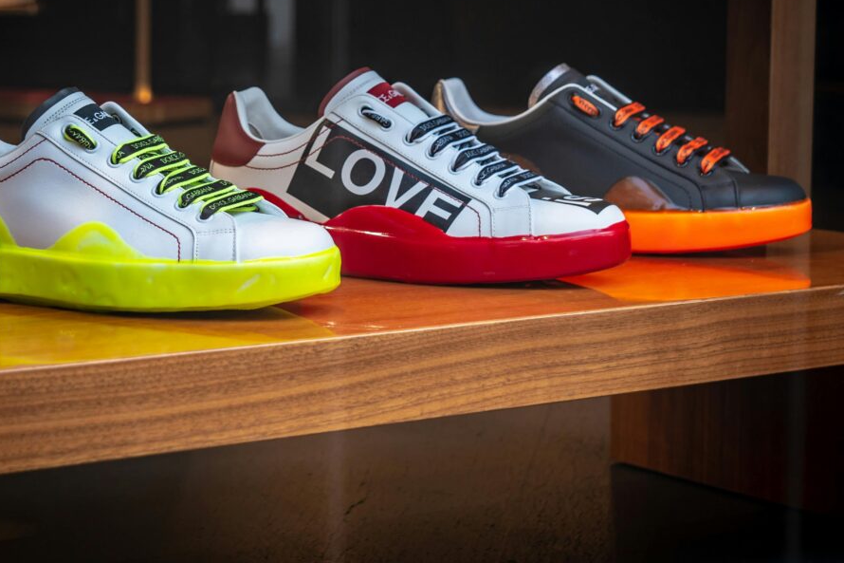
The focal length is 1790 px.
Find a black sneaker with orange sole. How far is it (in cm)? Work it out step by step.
Location: (637, 166)
Endpoints: (439, 82), (800, 234)
Size in pixels = √((800 − 439)² + (234 − 82)²) = 392 px
Actual size ≈ 28.0 cm
Depth = focal length × actual size / size in pixels = 1790 × 28.0 / 392 = 127.9 cm
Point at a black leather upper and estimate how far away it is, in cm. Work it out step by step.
Location: (626, 158)
Endpoints: (483, 125), (803, 198)
Size in pixels = √((803 − 483)² + (198 − 125)²) = 328 px
Actual size ≈ 23.5 cm
Depth = focal length × actual size / size in pixels = 1790 × 23.5 / 328 = 128.2 cm
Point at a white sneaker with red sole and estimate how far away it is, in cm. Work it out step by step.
Location: (412, 189)
Endpoints: (221, 124), (623, 259)
Size in pixels = √((623 − 221)² + (259 − 124)²) = 424 px
Actual size ≈ 27.2 cm
Depth = focal length × actual size / size in pixels = 1790 × 27.2 / 424 = 114.8 cm
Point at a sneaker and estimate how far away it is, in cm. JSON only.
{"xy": [96, 220], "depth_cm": 103.7}
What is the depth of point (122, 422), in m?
0.936
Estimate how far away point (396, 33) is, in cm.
129.6
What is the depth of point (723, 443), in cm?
153.9
